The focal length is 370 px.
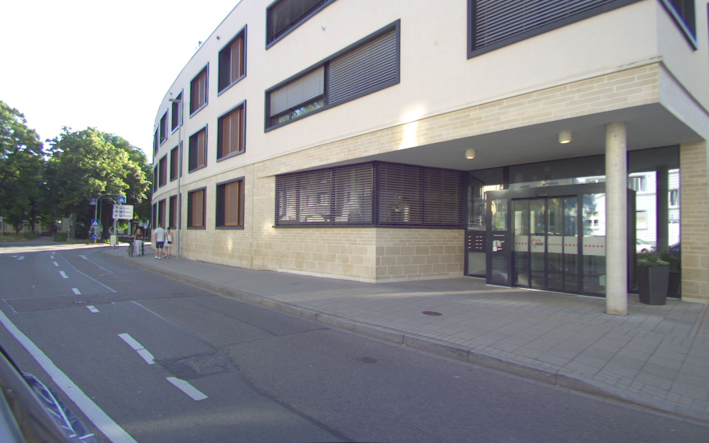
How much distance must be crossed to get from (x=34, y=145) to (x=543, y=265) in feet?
192

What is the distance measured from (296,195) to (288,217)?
844 millimetres

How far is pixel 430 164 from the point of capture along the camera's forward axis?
8988mm

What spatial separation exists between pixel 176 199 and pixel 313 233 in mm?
12411

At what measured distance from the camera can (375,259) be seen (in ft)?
33.1

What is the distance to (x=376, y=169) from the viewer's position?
9.69 meters

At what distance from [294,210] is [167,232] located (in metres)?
14.9

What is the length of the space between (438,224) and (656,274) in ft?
17.5

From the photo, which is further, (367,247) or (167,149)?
(167,149)

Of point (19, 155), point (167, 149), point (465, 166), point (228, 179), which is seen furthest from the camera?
point (19, 155)

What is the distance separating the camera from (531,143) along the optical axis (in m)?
7.00

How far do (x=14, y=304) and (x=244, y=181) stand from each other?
761 cm

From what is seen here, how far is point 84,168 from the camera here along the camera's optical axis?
51.2 meters

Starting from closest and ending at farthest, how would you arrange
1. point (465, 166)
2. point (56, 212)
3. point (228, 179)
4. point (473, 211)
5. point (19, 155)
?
point (465, 166) → point (473, 211) → point (228, 179) → point (19, 155) → point (56, 212)

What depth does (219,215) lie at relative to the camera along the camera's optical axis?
16.8 meters

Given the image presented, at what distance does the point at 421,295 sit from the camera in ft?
33.8

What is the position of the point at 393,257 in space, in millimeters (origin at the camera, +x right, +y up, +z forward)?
(1244, -1011, 10386)

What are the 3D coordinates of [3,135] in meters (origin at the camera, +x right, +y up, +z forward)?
(-42.91, 10.27, 45.80)

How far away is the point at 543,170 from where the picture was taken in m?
9.65

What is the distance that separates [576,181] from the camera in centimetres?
1135

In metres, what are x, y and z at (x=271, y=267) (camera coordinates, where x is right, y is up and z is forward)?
(-2.71, -1.61, 12.95)

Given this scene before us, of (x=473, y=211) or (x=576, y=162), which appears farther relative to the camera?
(x=473, y=211)

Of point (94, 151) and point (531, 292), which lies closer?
point (531, 292)
